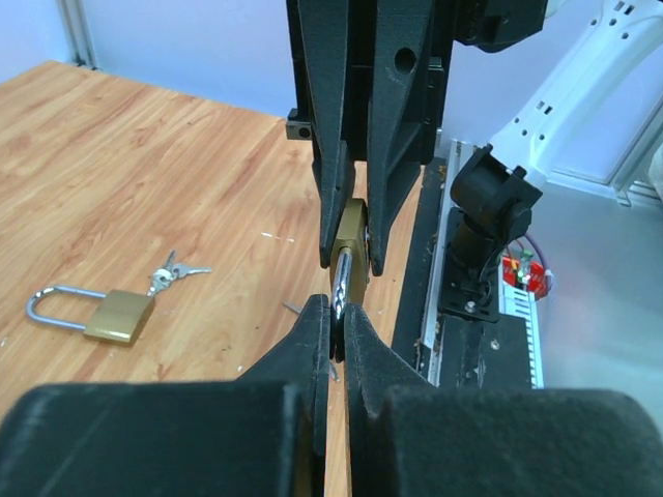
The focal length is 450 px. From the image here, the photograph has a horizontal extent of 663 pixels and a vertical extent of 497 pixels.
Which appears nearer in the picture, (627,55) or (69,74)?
(627,55)

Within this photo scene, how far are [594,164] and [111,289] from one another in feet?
2.51

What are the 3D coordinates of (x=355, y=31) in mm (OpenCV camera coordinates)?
(9, -83, 171)

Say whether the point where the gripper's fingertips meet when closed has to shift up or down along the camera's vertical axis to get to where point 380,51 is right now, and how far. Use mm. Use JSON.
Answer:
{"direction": "up", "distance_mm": 93}

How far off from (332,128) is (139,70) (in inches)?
34.14

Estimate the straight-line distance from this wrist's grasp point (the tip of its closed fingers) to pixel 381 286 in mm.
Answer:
384

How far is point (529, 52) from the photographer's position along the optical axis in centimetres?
67.7

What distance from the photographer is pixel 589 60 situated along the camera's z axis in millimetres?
413

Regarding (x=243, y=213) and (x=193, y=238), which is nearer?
(x=193, y=238)

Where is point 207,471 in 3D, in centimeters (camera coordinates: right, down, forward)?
(-0.9, 1.5, 3.1)

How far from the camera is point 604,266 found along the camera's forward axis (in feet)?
1.99

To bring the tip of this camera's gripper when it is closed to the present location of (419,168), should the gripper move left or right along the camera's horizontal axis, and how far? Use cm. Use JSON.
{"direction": "right", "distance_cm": 4.0}

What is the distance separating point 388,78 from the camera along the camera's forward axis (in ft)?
0.55

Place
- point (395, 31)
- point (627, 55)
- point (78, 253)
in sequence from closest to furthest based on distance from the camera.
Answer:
1. point (395, 31)
2. point (627, 55)
3. point (78, 253)

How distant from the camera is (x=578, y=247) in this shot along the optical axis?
0.63 m

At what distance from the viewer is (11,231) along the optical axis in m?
0.52

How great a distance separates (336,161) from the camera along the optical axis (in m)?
0.17

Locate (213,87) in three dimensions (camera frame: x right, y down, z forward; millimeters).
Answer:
(-226, -310, 869)

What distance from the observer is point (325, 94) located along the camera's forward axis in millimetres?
170

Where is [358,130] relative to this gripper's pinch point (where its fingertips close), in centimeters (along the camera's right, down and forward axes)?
(0.8, -6.7, 2.9)

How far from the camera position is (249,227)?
573 millimetres

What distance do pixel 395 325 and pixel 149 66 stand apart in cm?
71.9

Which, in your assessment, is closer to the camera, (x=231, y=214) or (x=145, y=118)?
(x=231, y=214)

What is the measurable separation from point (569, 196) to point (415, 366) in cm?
45.4

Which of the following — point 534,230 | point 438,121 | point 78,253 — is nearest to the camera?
point 438,121

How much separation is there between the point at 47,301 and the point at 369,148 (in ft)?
1.39
